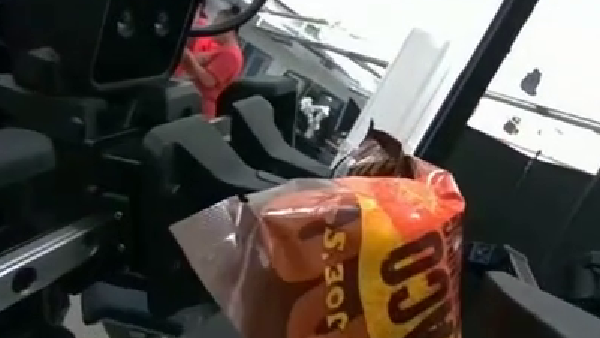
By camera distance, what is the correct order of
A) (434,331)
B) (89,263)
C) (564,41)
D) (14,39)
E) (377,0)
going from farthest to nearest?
(377,0) > (564,41) > (14,39) > (89,263) > (434,331)

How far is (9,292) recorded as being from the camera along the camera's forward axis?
0.111 m

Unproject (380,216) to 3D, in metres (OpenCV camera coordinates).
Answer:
(0.015, 0.009, 0.089)

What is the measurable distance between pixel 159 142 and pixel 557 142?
350.5cm

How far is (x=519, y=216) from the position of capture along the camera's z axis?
213.0 cm

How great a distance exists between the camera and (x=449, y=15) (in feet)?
12.937

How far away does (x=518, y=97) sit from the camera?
10.912ft

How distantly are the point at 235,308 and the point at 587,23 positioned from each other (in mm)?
3706

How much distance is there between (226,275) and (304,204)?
0.062 ft

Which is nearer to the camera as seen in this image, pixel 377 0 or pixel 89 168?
pixel 89 168

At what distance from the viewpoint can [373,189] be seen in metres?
0.095

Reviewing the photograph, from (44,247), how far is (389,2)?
174.85 inches

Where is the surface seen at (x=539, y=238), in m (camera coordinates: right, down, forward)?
(1.034, 0.298, 1.984)

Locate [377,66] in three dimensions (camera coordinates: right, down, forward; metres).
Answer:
(0.683, -0.882, 4.230)

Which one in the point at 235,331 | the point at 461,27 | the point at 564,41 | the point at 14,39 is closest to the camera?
the point at 235,331

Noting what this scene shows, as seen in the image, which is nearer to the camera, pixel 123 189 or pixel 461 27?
pixel 123 189

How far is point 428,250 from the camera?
0.305 ft

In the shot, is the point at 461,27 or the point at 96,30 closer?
the point at 96,30

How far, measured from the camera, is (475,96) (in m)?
0.627

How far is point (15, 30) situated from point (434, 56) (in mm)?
3587

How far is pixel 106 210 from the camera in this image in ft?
0.482

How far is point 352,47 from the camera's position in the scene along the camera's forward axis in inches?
176.52

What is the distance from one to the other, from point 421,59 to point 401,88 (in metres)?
0.259
